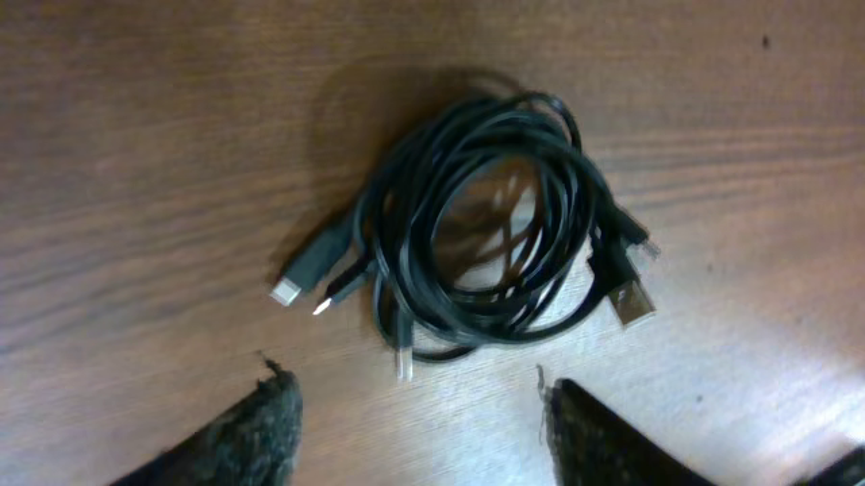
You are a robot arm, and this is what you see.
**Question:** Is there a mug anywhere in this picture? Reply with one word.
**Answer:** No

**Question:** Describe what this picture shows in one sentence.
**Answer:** A coiled bundle of black cables with metal-tipped connectors lies on a brown wood-grain surface, with two dark gripper fingers at the bottom edge.

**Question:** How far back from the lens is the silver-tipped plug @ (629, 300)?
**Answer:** about 15.2 cm

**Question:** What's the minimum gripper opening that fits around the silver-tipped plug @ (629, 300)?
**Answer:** about 1.3 cm

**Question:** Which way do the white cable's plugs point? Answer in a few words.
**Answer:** The cable is black, not white.

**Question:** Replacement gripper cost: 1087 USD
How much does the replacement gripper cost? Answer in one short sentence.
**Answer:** The replacement gripper costs 1087 USD.

